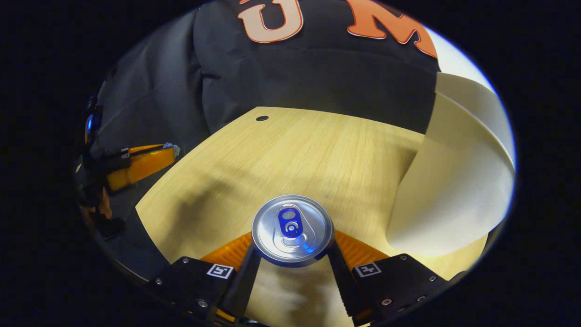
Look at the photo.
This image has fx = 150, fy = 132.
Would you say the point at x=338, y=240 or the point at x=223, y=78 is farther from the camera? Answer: I'd go with the point at x=223, y=78.
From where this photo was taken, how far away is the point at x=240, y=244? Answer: Maybe 4.3 inches.
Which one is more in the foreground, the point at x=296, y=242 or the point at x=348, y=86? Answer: The point at x=296, y=242 is closer.
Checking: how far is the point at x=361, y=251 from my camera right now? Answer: Depth: 3.4 inches.
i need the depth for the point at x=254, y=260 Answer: The camera is 3.7 inches from the point at x=254, y=260.
